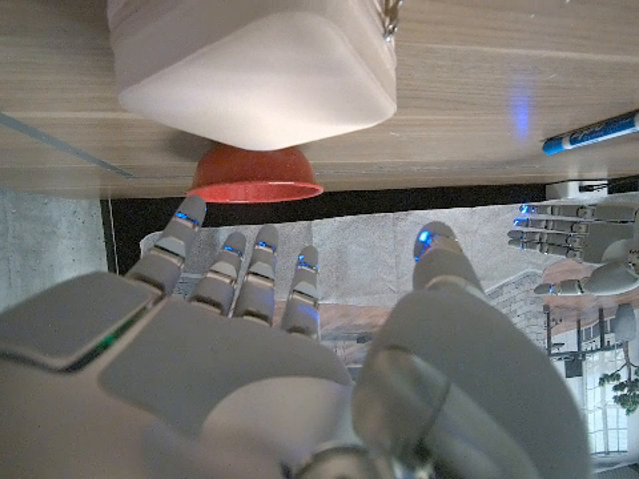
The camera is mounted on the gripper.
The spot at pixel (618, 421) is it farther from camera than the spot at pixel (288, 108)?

Yep.

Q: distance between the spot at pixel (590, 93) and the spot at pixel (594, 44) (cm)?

10.1 cm.

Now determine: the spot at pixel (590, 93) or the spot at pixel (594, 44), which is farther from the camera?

The spot at pixel (590, 93).

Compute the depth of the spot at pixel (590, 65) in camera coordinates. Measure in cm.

22.2 cm.

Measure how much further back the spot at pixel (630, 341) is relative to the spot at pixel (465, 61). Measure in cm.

74.4 cm.

